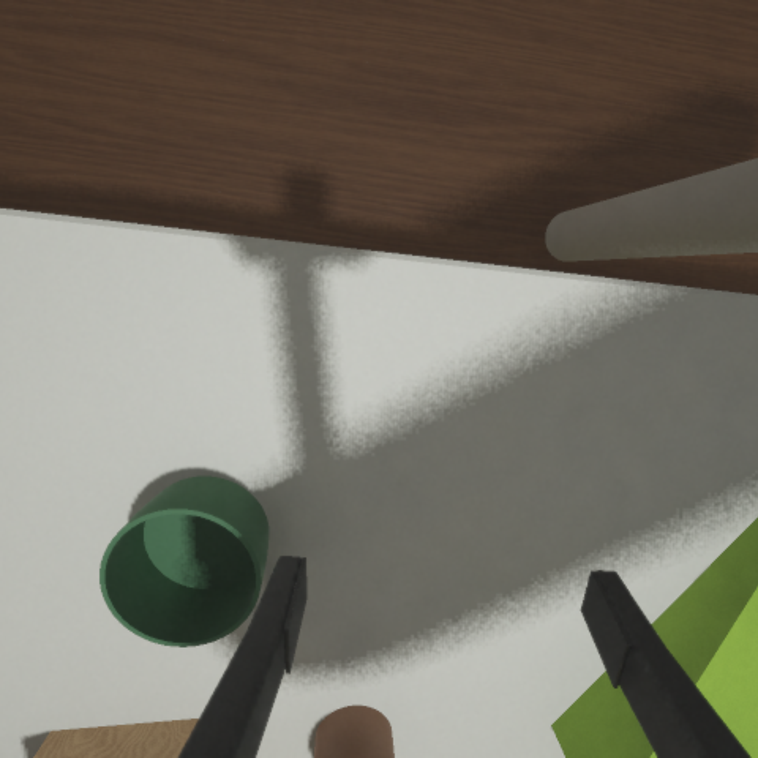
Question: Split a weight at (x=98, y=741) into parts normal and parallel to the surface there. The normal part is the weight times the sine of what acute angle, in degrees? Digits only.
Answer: 0

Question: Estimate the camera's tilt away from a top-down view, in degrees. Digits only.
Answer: 13

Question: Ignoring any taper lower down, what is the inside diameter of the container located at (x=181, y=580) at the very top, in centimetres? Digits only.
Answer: 5

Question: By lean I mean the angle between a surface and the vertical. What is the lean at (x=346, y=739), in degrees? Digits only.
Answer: 0

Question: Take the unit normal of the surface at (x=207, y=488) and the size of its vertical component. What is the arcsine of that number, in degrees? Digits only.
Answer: 5

